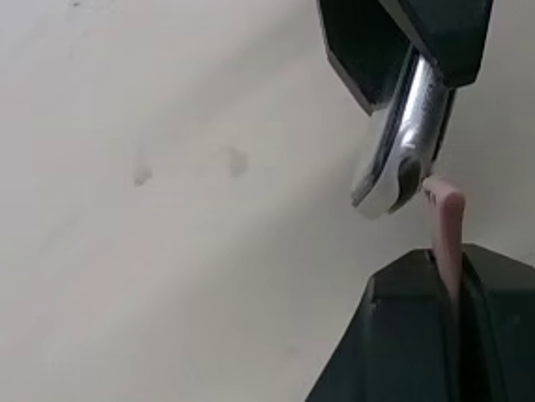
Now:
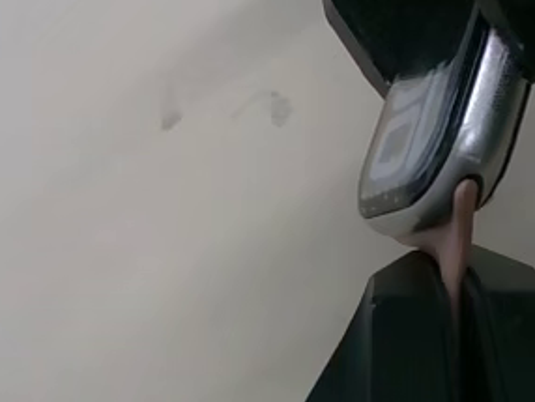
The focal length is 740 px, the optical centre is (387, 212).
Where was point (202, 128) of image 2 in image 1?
[171, 182]
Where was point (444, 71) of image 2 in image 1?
moved
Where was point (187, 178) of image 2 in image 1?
[157, 227]
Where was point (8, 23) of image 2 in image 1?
out of view
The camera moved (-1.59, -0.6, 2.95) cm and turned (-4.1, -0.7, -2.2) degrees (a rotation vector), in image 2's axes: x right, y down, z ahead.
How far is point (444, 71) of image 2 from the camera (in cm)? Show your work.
Match in image 1: it moved, so can't triangulate
Estimated depth ≈ 9.3 cm
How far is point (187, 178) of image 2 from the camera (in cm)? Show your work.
Match in image 1: (157, 227)
Lens distortion: small
With the camera's turn undone = (157, 227) rotated by (4.1, 0.7, 2.2) degrees = (167, 165)
Disparity in x = 167 - 187 = -20 px
Pixels from centre = 167 - 387 = -220 px
Depth = (focal length · move right - pixels from centre · move ahead) / disparity = (740 · (-1.59) - (-220) · 2.95) / (-20) = (-1176.6 - (-649)) / (-20) = -527.6 / (-20) = 26.4 cm
